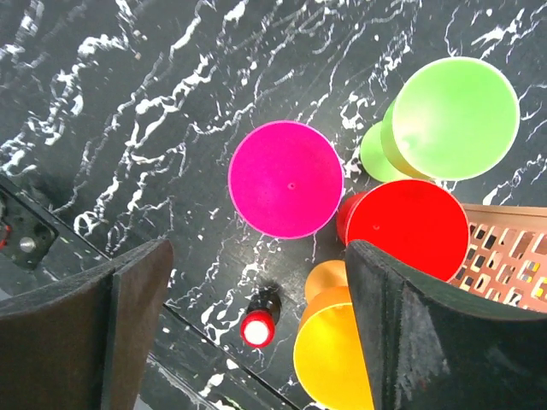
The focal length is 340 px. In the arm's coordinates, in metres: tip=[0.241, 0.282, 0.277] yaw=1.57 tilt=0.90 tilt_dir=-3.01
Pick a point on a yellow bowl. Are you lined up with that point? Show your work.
Yellow bowl: at (329, 360)
Spot straight below the gripper: (279, 233)
Gap right in the picture ~ 0.038 m
Gap up in the picture ~ -0.114 m
Picture right, in the arm's axes = (cos(yaw), sin(yaw)) = (cos(1.57), sin(1.57)) = (0.001, 1.000)
Picture up, in the arm's axes = (-sin(yaw), cos(yaw)) = (-1.000, 0.001)
Move = gap right * picture right + gap up * picture up = 0.038 * (0.001, 1.000) + (-0.114) * (-1.000, 0.001) = (0.114, 0.038) m
New position = tip + move = (0.241, 0.282) + (0.114, 0.038) = (0.355, 0.320) m
Distance to move = sqrt(0.114**2 + 0.038**2) = 0.120 m
Lined up (within 0.02 m)? 0.120 >= 0.02, so no
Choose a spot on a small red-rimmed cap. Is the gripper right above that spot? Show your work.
Small red-rimmed cap: at (257, 325)
Spot straight below the gripper: (279, 233)
Gap right in the picture ~ -0.031 m
Gap up in the picture ~ -0.097 m
Picture right, in the arm's axes = (cos(yaw), sin(yaw)) = (cos(1.57), sin(1.57)) = (0.001, 1.000)
Picture up, in the arm's axes = (-sin(yaw), cos(yaw)) = (-1.000, 0.001)
Move = gap right * picture right + gap up * picture up = -0.031 * (0.001, 1.000) + (-0.097) * (-1.000, 0.001) = (0.097, -0.031) m
New position = tip + move = (0.241, 0.282) + (0.097, -0.031) = (0.338, 0.251) m
Distance to move = sqrt(0.097**2 + (-0.031)**2) = 0.102 m
Lined up (within 0.02 m)? 0.102 >= 0.02, so no
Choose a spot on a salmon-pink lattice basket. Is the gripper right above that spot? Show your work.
Salmon-pink lattice basket: at (504, 269)
Spot straight below the gripper: (279, 233)
Gap right in the picture ~ 0.165 m
Gap up in the picture ~ -0.026 m
Picture right, in the arm's axes = (cos(yaw), sin(yaw)) = (cos(1.57), sin(1.57)) = (0.001, 1.000)
Picture up, in the arm's axes = (-sin(yaw), cos(yaw)) = (-1.000, 0.001)
Move = gap right * picture right + gap up * picture up = 0.165 * (0.001, 1.000) + (-0.026) * (-1.000, 0.001) = (0.026, 0.165) m
New position = tip + move = (0.241, 0.282) + (0.026, 0.165) = (0.267, 0.447) m
Distance to move = sqrt(0.026**2 + 0.165**2) = 0.167 m
Lined up (within 0.02 m)? 0.167 >= 0.02, so no
